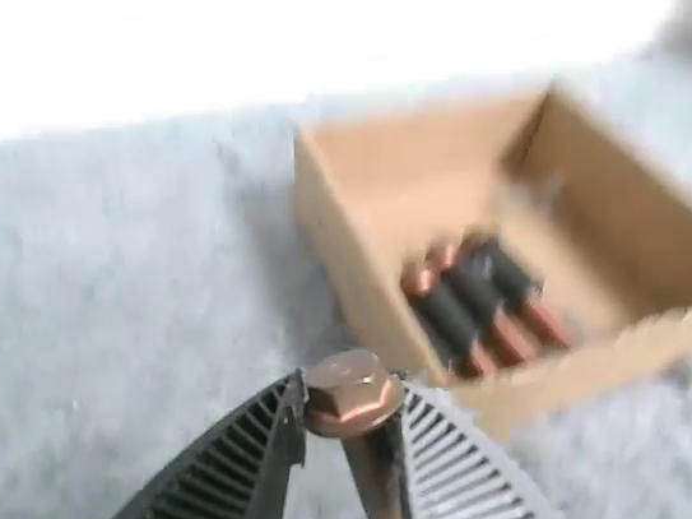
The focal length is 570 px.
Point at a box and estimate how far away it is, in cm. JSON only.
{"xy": [360, 244], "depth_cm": 22.5}
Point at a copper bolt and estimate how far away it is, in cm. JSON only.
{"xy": [347, 387], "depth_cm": 11.0}
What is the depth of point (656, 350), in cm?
23.3
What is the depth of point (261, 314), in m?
0.273
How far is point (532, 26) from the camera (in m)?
0.428
